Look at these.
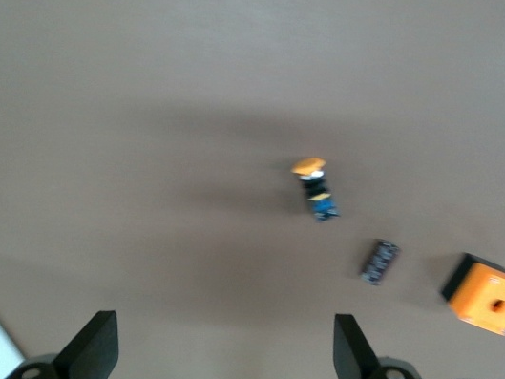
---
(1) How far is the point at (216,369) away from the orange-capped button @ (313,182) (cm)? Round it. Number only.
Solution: 36
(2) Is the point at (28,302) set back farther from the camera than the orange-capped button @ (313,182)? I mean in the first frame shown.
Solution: yes
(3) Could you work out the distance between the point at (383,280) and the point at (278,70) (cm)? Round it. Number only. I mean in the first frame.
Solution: 34
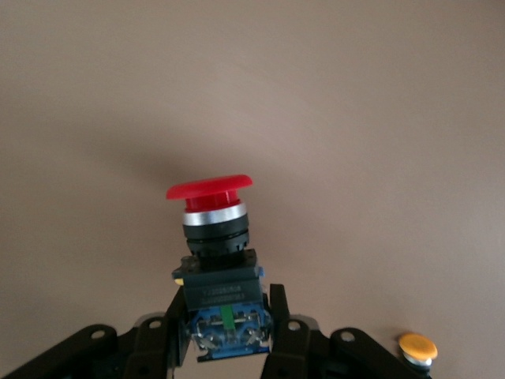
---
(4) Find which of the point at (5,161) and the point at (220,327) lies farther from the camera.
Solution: point at (5,161)
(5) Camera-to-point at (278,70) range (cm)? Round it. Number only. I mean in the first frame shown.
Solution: 46
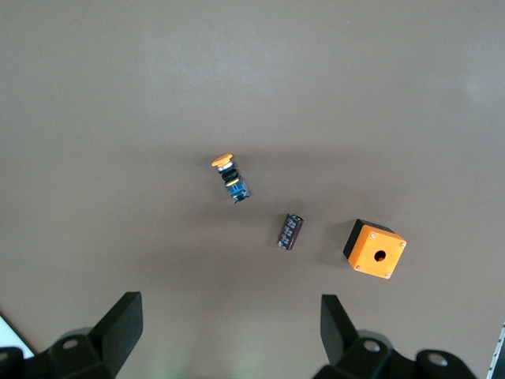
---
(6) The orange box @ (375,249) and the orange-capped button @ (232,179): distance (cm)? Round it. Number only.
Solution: 27
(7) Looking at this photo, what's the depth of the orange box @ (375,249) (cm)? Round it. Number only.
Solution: 53
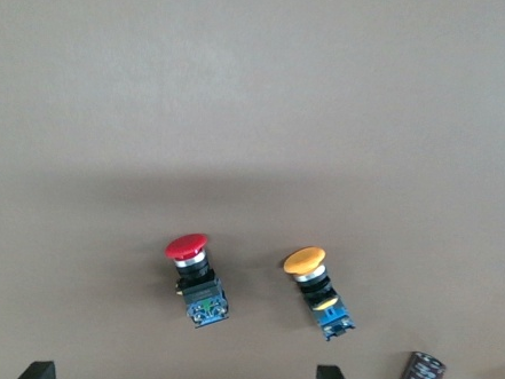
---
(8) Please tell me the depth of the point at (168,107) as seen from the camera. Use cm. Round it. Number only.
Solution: 39
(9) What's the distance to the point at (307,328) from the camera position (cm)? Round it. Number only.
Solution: 43
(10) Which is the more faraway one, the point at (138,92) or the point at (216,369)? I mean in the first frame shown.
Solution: point at (216,369)
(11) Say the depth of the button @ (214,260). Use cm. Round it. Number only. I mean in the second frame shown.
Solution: 13
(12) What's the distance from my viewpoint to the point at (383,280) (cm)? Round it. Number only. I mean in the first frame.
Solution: 55
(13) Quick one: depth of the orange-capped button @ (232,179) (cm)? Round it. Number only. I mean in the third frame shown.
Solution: 52
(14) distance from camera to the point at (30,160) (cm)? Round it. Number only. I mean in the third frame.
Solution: 52
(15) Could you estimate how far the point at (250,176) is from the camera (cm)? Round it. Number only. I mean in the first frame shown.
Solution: 50
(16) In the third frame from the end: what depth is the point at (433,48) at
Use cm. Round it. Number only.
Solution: 31
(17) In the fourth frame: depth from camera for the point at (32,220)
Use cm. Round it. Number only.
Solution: 38
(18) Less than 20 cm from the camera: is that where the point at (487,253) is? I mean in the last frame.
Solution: no
